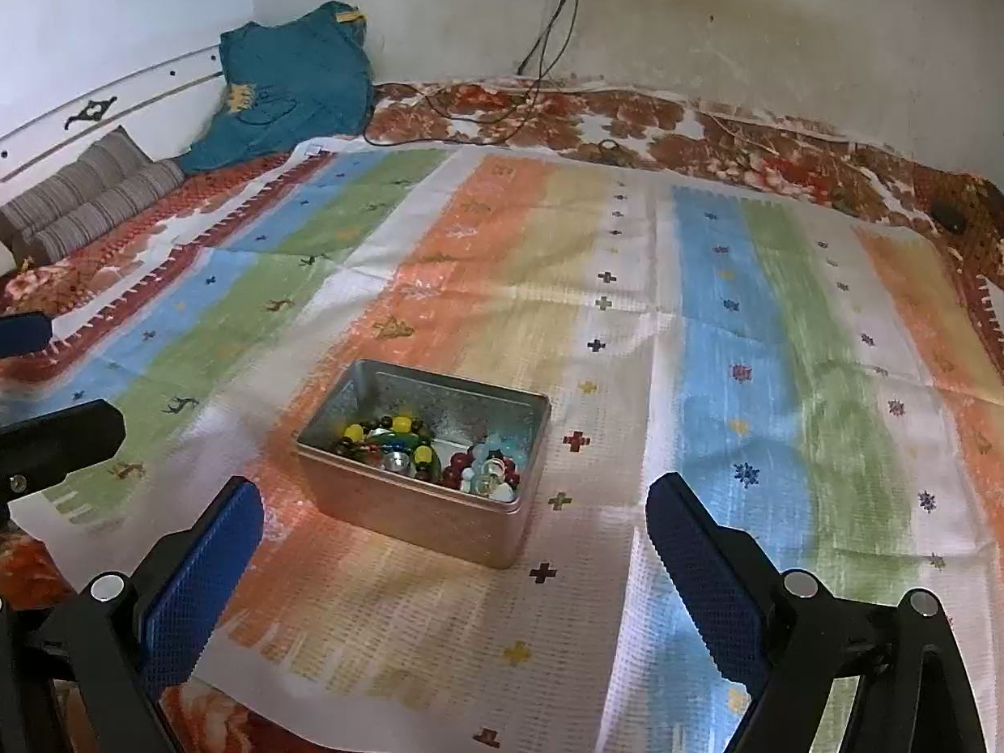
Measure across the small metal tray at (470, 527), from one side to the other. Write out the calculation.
True span ≈ 11.3 cm
Opposite edges: (399, 538), (438, 374)
Span in pixels = √((438 - 399)² + (538 - 374)²) = 169 px
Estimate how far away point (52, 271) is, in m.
0.587
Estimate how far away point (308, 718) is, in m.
0.188
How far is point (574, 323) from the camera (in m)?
0.467
